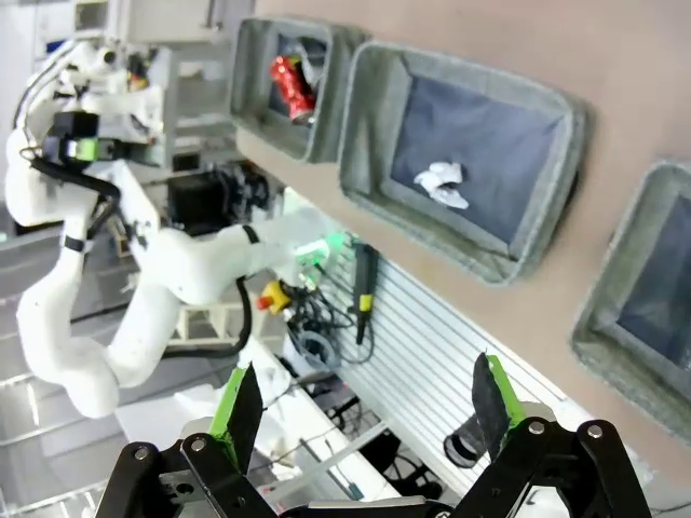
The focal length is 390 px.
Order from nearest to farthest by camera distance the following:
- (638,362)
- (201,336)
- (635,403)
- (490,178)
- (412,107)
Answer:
(635,403), (638,362), (490,178), (412,107), (201,336)

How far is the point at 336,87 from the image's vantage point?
0.541 m

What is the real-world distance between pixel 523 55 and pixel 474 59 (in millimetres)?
66

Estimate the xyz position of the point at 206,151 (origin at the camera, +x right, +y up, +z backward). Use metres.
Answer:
(-0.781, 0.666, -2.092)

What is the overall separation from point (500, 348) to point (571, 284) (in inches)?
11.34

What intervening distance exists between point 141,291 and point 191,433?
2.455 feet

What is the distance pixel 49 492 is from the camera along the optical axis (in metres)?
2.225

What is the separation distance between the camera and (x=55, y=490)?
89.80 inches

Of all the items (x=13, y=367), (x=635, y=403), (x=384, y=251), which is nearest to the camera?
(x=635, y=403)

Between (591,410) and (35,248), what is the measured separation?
578.5 cm

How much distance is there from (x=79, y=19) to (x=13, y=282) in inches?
140.45

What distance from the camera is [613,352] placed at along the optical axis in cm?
34.9

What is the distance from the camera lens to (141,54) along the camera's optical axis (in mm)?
1922

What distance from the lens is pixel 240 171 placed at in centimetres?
272.2

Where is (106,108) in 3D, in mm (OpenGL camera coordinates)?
(-1177, 794, -1596)

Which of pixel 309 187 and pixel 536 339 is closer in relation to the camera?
pixel 536 339

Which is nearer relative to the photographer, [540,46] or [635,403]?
[635,403]

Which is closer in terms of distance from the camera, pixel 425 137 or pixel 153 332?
pixel 425 137

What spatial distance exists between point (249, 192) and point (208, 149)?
61.4 centimetres

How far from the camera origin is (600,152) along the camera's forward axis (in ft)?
1.131

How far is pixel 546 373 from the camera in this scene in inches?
17.95

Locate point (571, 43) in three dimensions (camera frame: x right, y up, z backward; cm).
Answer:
(24.7, 24.5, -32.9)

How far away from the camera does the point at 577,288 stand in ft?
1.326
